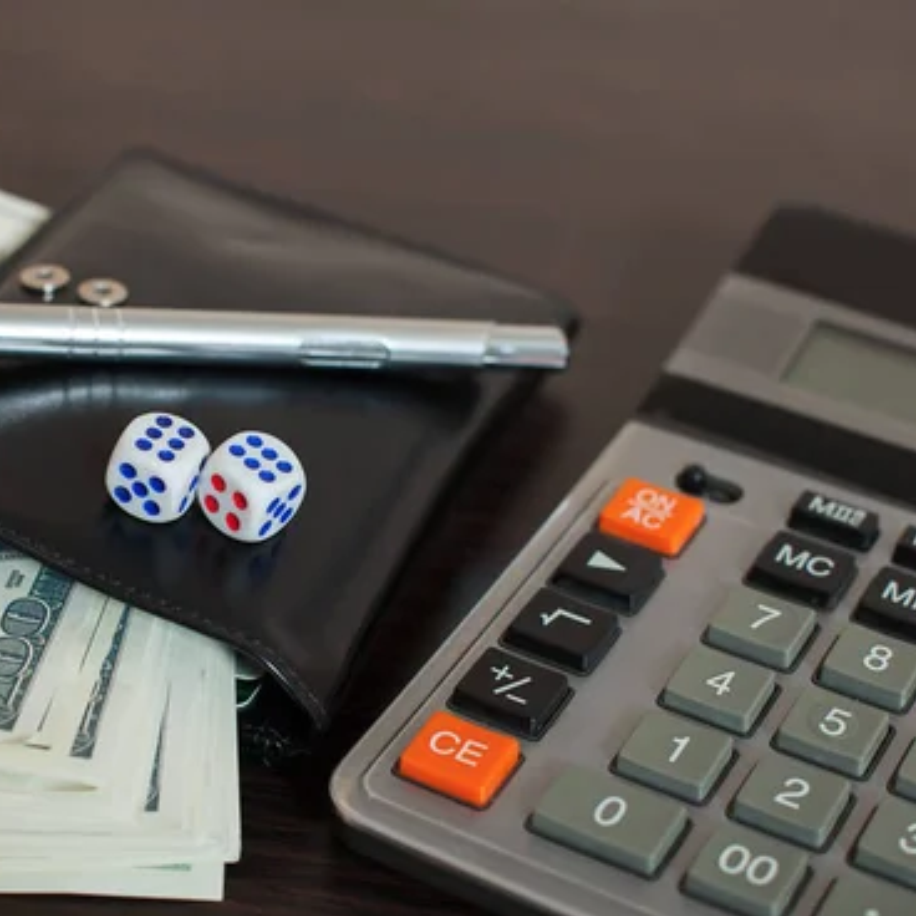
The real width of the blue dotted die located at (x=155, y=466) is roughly 1.5 cm.
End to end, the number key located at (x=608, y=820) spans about 2.3 cm.
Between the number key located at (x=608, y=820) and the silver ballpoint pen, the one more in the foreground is the number key.
